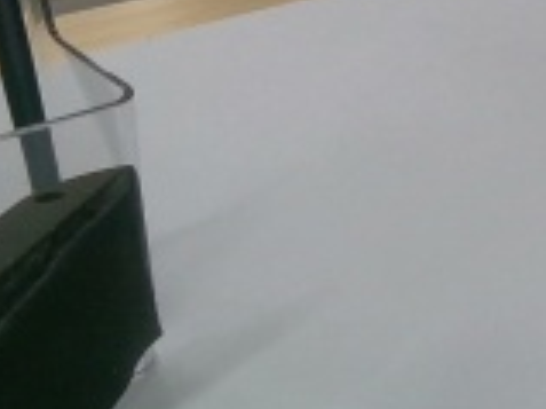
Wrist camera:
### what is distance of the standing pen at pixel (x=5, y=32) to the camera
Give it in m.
It's roughly 0.196 meters from the lens.

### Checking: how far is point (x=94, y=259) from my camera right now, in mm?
Roughly 88 millimeters.

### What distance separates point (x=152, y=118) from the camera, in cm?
34.4 centimeters from the camera.

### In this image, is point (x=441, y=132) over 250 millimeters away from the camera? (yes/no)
Yes

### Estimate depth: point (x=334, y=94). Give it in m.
It's 0.366 meters away.

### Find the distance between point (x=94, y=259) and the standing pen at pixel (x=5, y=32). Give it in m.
My estimate is 0.127 meters.

